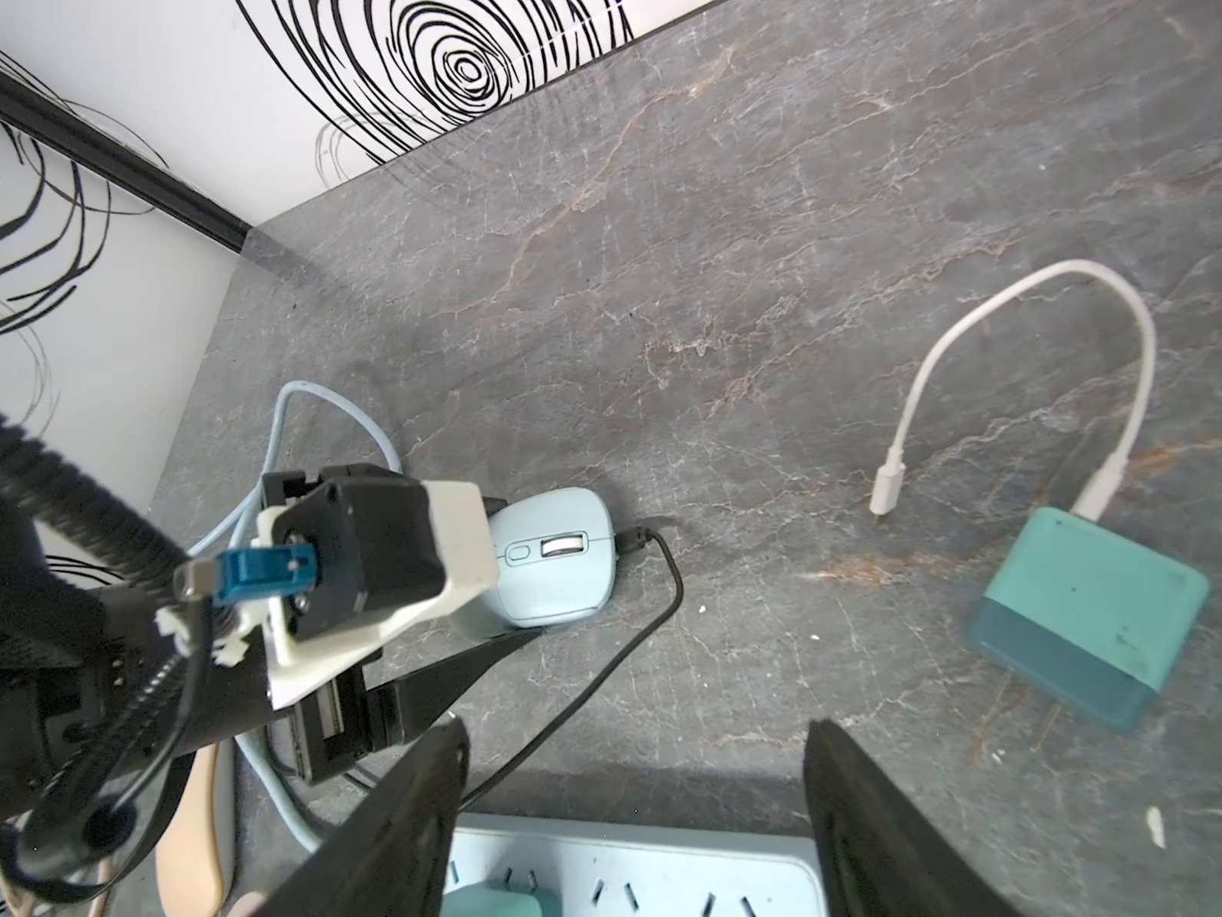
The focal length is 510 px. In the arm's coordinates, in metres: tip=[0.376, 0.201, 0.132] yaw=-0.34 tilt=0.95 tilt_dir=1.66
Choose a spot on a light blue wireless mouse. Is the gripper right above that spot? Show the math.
Light blue wireless mouse: at (554, 529)
Going straight down, the gripper lands at: (798, 708)
Gap right in the image ≈ -0.094 m
Gap up in the image ≈ 0.068 m
Image right, in the arm's axes = (cos(yaw), sin(yaw)) = (cos(-0.34), sin(-0.34)) = (0.943, -0.333)
Image up, in the arm's axes = (-sin(yaw), cos(yaw)) = (0.333, 0.943)
Move = gap right × image right + gap up × image up = -0.094 × (0.943, -0.333) + 0.068 × (0.333, 0.943) = (-0.066, 0.095) m
Goal = tip + move = (0.376, 0.201) + (-0.066, 0.095) = (0.310, 0.296) m
Distance to move = √((-0.066)² + 0.095²) = 0.116 m
Lined up (within 0.02 m)? 0.116 ≥ 0.02, so no
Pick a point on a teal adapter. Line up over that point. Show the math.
Teal adapter: at (1089, 606)
Going straight down, the gripper lands at: (798, 708)
Gap right in the image ≈ 0.089 m
Gap up in the image ≈ 0.028 m
Image right, in the arm's axes = (cos(yaw), sin(yaw)) = (cos(-0.34), sin(-0.34)) = (0.943, -0.333)
Image up, in the arm's axes = (-sin(yaw), cos(yaw)) = (0.333, 0.943)
Move = gap right × image right + gap up × image up = 0.089 × (0.943, -0.333) + 0.028 × (0.333, 0.943) = (0.093, -0.003) m
Goal = tip + move = (0.376, 0.201) + (0.093, -0.003) = (0.469, 0.198) m
Distance to move = √(0.093² + (-0.003)²) = 0.093 m
Lined up before moving (within 0.02 m)? 0.093 ≥ 0.02, so no
